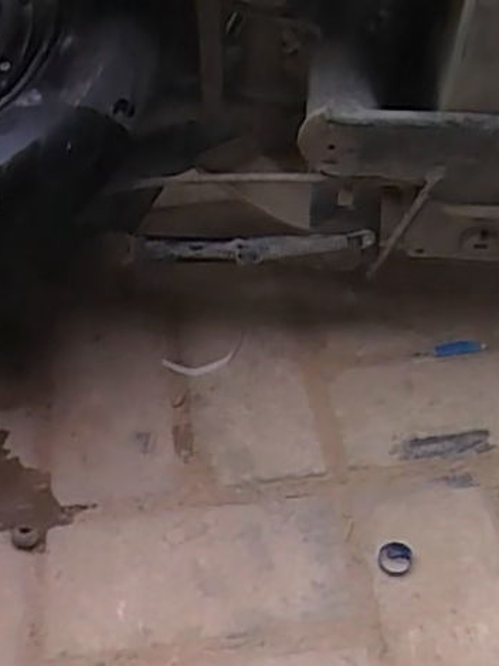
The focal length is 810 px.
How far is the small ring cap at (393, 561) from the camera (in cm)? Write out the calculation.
Opposite edges: (377, 559), (413, 559)
Actual size ~ 2.3 cm
Size in the image = 413 - 377 = 36 px
Distance from the camera = focal length * actual size / size in the image = 810 * 2.3 / 36 = 51.7 cm
